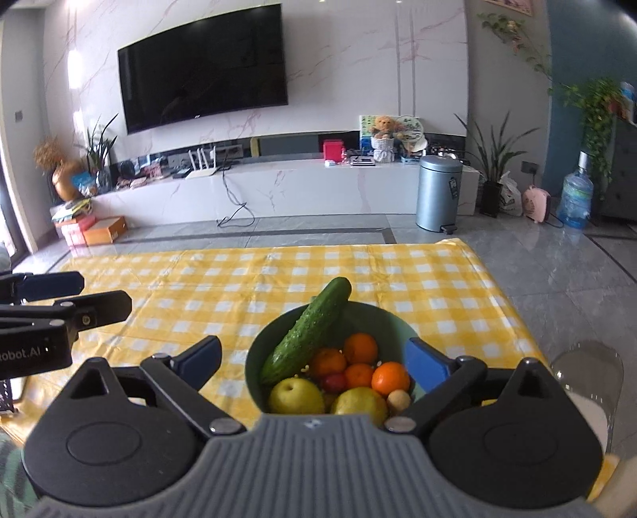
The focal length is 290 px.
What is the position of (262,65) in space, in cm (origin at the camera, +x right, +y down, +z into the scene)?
(-31.4, -123.6, 149.9)

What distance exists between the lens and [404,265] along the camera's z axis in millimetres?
587

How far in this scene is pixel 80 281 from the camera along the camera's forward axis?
0.18m

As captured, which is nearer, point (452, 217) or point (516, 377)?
point (516, 377)

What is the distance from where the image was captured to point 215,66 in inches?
58.83

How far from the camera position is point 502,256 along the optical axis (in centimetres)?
137.6

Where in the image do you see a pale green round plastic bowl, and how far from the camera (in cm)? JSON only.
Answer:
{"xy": [382, 319], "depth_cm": 36.4}

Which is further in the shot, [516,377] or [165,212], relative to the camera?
[165,212]

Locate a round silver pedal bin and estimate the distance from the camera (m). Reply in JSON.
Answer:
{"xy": [438, 193], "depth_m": 1.488}

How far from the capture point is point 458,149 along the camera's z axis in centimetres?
179.4

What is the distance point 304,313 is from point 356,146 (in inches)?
69.77

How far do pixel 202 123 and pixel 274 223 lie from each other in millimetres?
905

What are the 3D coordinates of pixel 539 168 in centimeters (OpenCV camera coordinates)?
(180.2, -80.1, 177.9)

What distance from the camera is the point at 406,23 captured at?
1.36 metres

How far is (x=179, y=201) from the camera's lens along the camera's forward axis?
6.035 feet

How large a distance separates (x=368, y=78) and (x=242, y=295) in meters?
1.71

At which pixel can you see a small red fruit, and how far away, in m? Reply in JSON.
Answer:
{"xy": [333, 383], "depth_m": 0.327}

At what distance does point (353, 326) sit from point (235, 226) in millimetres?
1562

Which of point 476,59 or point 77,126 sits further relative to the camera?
point 77,126

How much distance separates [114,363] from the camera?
39.3 centimetres

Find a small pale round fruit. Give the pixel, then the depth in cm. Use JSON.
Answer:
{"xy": [398, 399], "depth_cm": 28.1}

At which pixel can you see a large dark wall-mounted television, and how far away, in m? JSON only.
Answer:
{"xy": [205, 66], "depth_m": 1.488}
